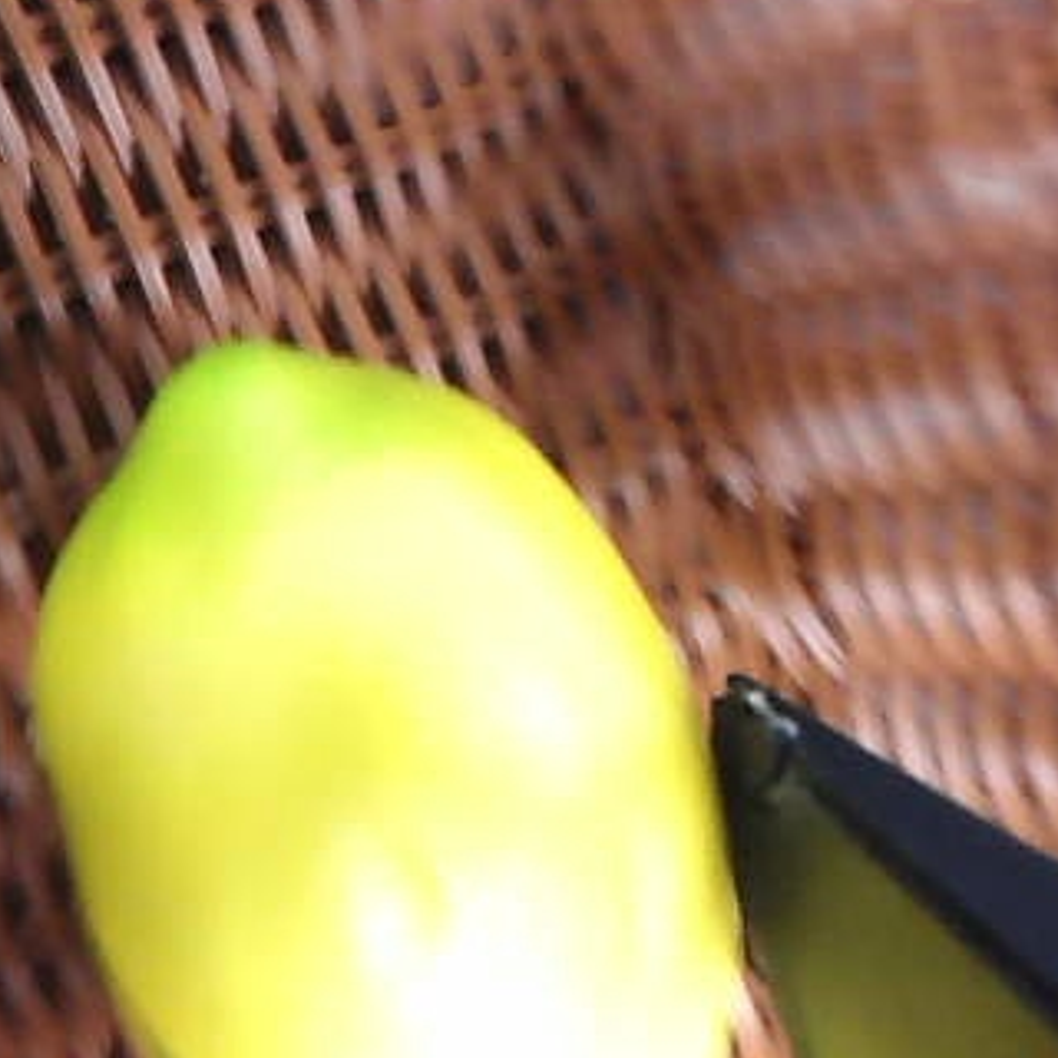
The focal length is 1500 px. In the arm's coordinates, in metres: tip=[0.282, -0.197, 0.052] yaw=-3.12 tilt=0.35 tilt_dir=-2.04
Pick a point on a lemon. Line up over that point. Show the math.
Lemon: pixel (381, 791)
Spot straight below the gripper: (355, 732)
Gap right in the image ~ -0.001 m
Gap up in the image ~ 0.001 m
Image right, in the arm's axes = (cos(yaw), sin(yaw)) = (cos(-3.12), sin(-3.12)) = (-1.000, -0.022)
Image up, in the arm's axes = (-sin(yaw), cos(yaw)) = (0.022, -1.000)
Move = gap right * image right + gap up * image up = -0.001 * (-1.000, -0.022) + 0.001 * (0.022, -1.000) = (0.001, -0.001) m
New position = tip + move = (0.282, -0.197) + (0.001, -0.001) = (0.283, -0.198) m
Distance to move = sqrt(0.001**2 + (-0.001)**2) = 0.001 m
Already lined up (within 0.02 m)? 0.001 < 0.02, so yes
